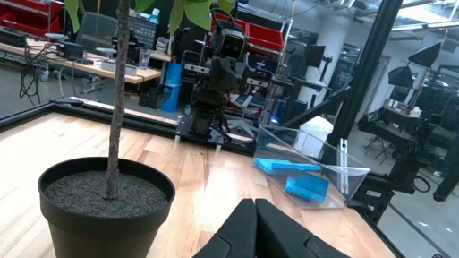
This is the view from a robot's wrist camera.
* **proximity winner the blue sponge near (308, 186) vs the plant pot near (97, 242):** plant pot
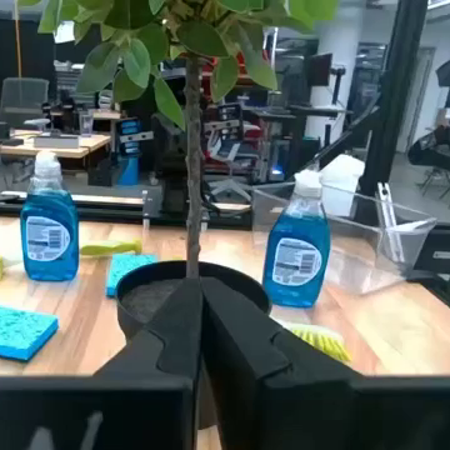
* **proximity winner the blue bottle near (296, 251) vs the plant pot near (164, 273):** plant pot
